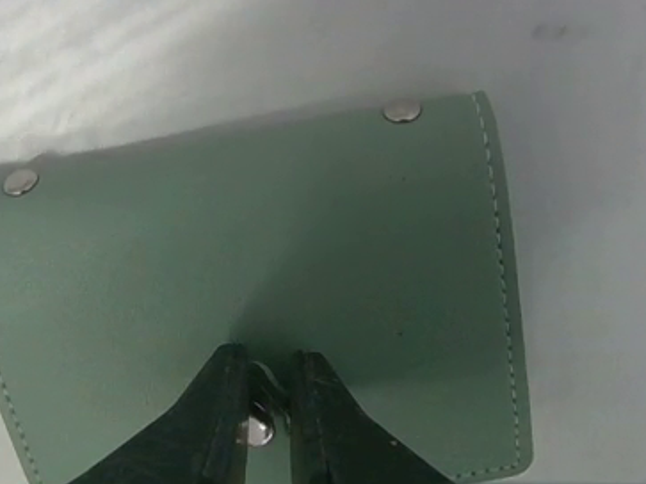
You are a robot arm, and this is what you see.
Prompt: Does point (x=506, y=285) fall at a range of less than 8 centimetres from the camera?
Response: no

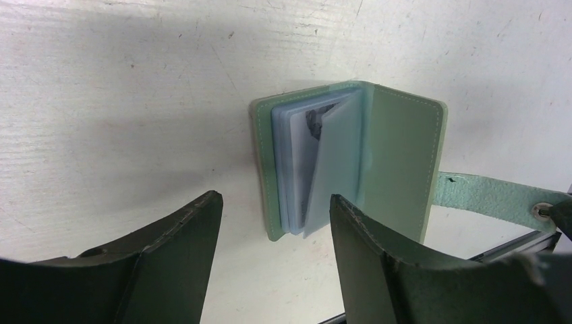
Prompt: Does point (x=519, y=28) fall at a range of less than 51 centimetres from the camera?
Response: yes

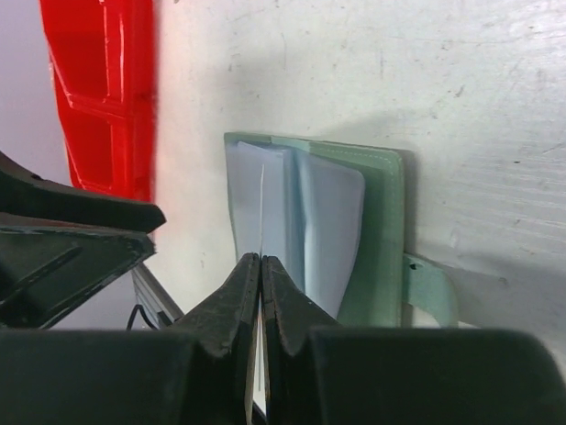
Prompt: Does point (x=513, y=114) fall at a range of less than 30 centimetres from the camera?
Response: yes

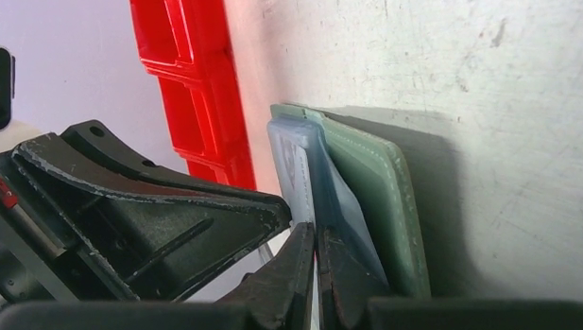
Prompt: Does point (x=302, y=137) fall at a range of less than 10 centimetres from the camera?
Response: no

